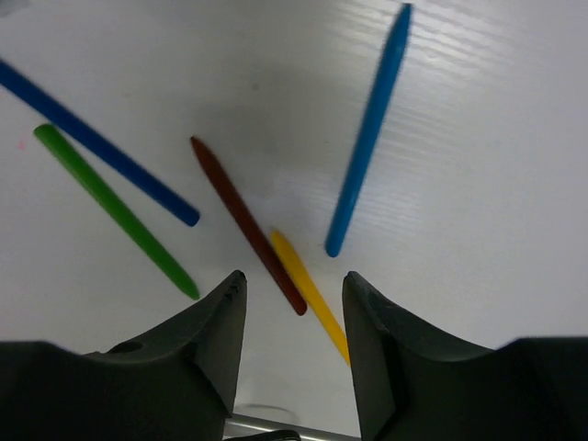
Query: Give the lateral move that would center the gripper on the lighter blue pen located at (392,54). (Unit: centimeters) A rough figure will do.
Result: Right by 4 cm.
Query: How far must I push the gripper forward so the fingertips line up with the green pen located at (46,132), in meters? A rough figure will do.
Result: 0.06 m.
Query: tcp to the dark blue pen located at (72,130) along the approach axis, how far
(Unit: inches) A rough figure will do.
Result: 2 in.
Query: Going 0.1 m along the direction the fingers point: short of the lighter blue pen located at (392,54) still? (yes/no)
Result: No.
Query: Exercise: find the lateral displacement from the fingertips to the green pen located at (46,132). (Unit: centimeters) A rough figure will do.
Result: Left by 11 cm.
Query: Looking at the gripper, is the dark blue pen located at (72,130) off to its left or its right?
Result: Left.
